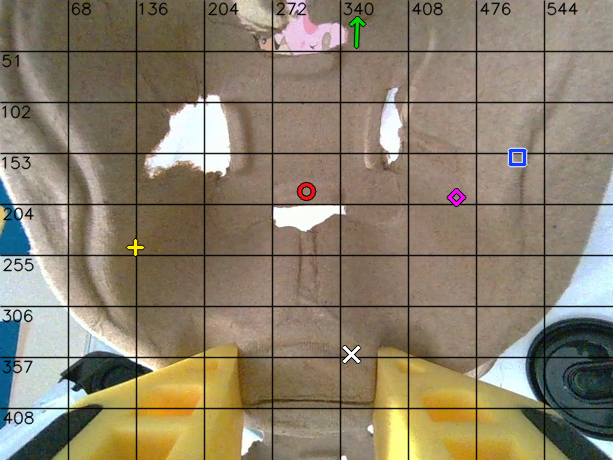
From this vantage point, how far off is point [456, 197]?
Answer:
From the viewpoint of this photo, point [456, 197] is 8.1 centimeters away.
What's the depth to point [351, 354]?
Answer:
The camera is separated from point [351, 354] by 8.4 centimeters.
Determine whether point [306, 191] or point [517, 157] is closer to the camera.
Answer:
Between point [306, 191] and point [517, 157], the one more in the foreground is point [517, 157].
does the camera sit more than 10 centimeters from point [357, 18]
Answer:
no
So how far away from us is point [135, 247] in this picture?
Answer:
The distance between the lens and point [135, 247] is 8.2 centimeters.
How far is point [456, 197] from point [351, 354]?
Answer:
The 3D distance between point [456, 197] and point [351, 354] comes to 4.1 centimeters.
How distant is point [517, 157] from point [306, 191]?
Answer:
The vector from point [306, 191] to point [517, 157] has a length of 4.6 centimeters.
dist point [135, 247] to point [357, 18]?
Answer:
Point [357, 18] lies at a distance from point [135, 247] of about 6.6 centimeters.
